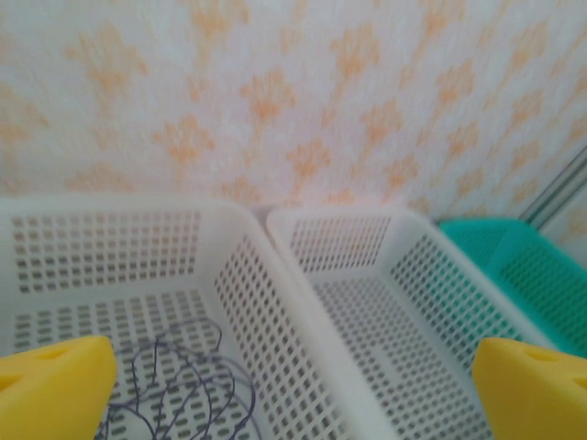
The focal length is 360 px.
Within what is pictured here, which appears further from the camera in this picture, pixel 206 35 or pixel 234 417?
pixel 234 417

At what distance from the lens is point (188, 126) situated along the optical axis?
34.6cm

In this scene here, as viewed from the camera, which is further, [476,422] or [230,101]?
[476,422]

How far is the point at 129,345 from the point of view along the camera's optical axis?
33.8 centimetres

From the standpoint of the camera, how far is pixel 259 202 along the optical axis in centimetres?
43.8

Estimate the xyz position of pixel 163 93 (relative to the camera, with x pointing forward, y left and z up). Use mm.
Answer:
(318, 111, 113)

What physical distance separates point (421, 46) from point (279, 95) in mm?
157

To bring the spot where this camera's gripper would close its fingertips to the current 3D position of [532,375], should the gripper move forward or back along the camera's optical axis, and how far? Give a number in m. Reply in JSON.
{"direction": "back", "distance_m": 0.021}

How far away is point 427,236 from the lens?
1.669 ft

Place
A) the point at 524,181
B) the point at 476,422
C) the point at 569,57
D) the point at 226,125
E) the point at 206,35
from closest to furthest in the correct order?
the point at 206,35, the point at 226,125, the point at 476,422, the point at 569,57, the point at 524,181

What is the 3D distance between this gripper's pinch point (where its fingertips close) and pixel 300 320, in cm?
21.9

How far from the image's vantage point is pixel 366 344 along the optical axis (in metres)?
0.44

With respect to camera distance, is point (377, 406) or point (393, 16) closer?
point (377, 406)

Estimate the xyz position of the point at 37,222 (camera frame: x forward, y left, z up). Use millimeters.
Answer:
(309, 218, -1)

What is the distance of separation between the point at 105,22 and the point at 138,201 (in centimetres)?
15.4

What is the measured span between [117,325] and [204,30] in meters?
0.28

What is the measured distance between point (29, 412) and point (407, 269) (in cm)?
51.2

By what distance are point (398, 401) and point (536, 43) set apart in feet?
1.43

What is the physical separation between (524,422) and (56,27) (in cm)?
34.3

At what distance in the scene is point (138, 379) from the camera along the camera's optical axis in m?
0.32

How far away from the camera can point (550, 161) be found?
0.58 meters

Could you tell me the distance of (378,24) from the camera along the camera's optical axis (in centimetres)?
33.9

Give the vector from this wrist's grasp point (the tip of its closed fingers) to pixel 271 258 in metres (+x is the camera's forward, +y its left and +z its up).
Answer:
(0.255, 0.019, -0.001)

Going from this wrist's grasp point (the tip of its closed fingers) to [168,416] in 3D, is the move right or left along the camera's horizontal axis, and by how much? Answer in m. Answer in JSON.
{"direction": "left", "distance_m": 0.103}

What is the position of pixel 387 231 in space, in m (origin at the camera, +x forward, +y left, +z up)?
(0.528, -0.144, -0.015)

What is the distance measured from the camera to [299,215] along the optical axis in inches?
16.98

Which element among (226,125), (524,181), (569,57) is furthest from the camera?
(524,181)
